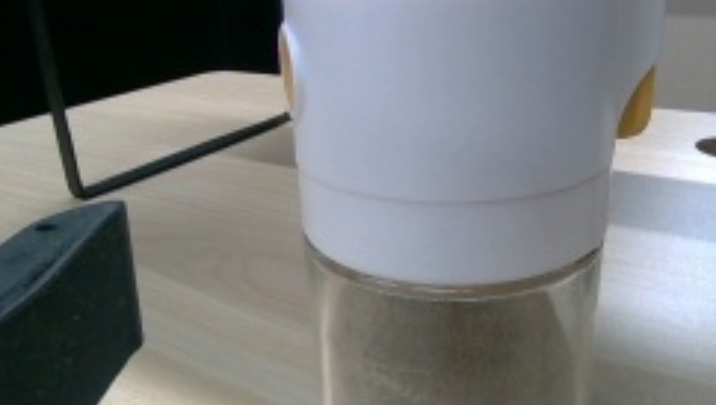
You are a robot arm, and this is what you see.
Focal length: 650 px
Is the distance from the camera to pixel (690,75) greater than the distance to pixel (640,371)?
yes
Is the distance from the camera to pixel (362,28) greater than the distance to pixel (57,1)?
no
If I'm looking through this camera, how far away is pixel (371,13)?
11 cm
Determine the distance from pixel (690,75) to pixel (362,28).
166 cm
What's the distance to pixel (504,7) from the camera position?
10 cm
